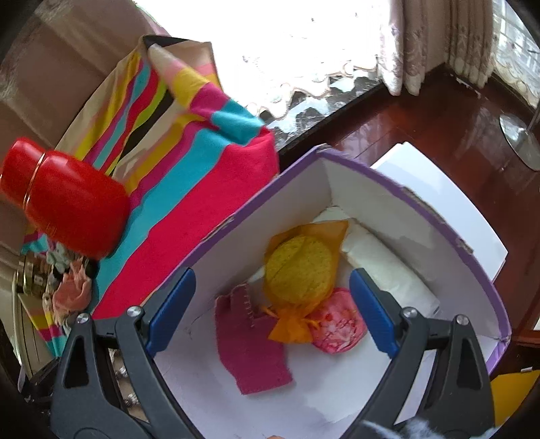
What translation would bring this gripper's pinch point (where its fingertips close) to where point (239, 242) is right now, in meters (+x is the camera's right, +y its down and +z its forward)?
(-0.033, -0.006, 0.066)

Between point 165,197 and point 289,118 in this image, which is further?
point 289,118

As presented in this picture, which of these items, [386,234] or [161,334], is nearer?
[161,334]

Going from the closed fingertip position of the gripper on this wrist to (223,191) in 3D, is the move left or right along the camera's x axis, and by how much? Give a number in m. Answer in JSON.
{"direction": "left", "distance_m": 0.050}

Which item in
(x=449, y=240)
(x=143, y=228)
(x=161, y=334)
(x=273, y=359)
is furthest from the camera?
(x=143, y=228)

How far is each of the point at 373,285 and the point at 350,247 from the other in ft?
0.40

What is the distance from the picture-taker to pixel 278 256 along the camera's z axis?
0.782 feet

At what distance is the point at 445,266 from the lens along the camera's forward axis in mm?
116

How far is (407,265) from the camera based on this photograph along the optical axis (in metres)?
0.18

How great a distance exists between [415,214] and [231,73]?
0.73 meters

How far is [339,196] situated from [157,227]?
0.21 metres

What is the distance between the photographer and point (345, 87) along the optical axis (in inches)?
35.49

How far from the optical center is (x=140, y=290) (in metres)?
0.20

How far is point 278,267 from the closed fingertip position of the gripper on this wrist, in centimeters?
10.7

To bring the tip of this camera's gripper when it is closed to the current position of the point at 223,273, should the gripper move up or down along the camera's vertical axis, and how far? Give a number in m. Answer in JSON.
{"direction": "down", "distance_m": 0.032}

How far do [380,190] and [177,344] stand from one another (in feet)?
1.00

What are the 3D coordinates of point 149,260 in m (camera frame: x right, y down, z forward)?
(-0.145, 0.058, 0.207)

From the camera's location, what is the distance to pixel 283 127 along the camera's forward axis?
924 mm

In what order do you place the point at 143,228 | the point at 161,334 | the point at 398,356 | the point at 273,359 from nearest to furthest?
the point at 398,356 → the point at 161,334 → the point at 273,359 → the point at 143,228

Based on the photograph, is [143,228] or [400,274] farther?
[143,228]

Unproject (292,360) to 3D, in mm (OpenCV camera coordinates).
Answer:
(23, 175, 197)

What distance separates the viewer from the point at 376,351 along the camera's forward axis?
0.17 meters

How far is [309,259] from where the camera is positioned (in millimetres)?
217

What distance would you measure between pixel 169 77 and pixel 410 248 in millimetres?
363

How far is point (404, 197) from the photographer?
0.12 m

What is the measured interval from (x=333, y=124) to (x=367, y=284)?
39.40 inches

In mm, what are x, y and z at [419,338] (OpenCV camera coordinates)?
(52, 46, 50)
